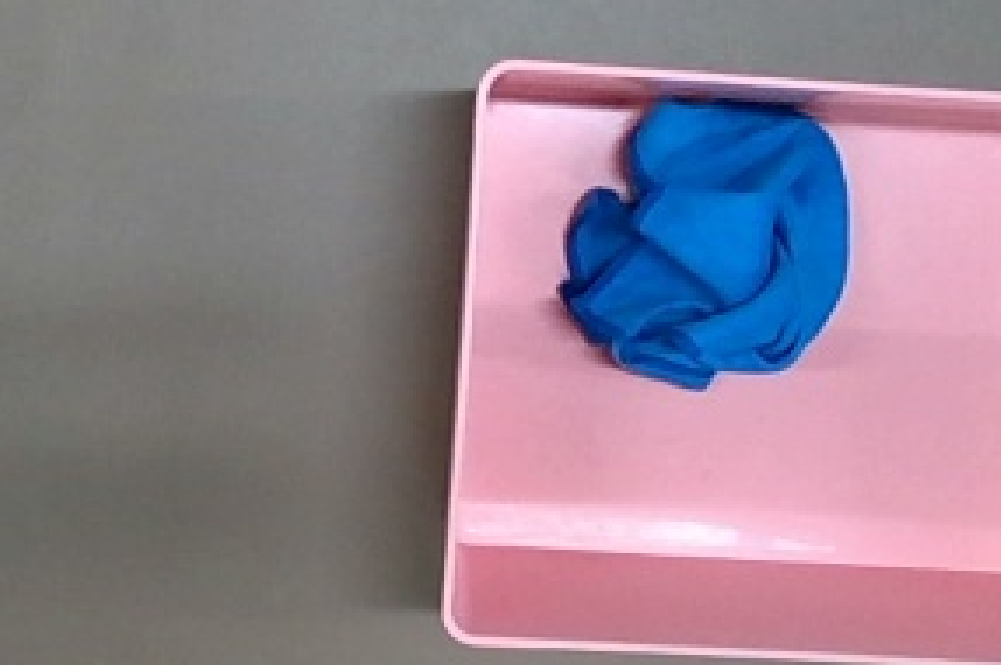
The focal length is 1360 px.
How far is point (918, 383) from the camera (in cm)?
65.7
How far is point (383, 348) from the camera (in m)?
0.656
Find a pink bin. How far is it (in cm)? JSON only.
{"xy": [981, 481], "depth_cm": 66.2}
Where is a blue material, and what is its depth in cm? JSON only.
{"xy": [708, 278], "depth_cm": 60.7}
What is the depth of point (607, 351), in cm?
65.4
